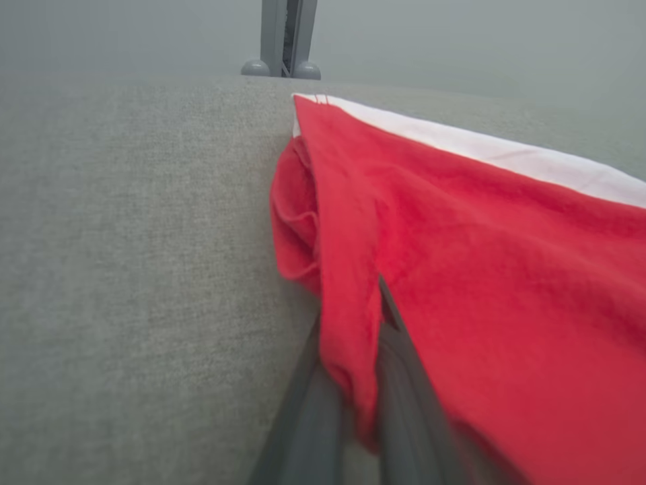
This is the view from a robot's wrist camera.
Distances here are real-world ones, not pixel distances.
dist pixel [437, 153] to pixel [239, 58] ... 41.1 cm
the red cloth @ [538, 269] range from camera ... 12.8 cm
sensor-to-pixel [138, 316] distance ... 10.9 cm
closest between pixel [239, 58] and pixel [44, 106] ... Pixel [44, 106]
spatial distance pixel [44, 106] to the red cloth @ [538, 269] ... 24.7 cm
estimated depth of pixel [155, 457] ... 8.6 cm
